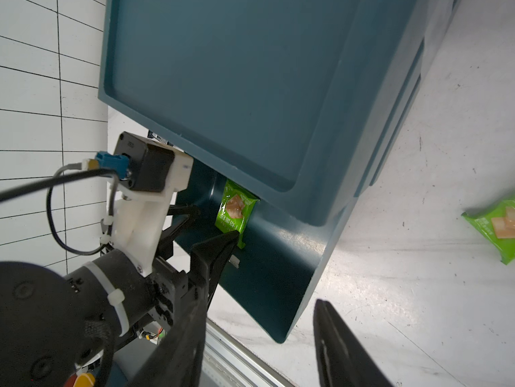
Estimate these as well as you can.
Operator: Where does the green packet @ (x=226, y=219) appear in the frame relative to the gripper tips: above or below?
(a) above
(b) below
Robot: a
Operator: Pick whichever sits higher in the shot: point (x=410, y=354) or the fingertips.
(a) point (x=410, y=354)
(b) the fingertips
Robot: b
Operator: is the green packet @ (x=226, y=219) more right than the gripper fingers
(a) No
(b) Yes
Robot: a
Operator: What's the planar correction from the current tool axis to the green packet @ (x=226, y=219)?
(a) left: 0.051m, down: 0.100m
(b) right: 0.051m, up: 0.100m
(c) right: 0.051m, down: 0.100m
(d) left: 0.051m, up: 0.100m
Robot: a
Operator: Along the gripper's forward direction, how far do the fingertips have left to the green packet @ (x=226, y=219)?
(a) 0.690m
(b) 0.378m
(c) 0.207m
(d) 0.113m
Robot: c
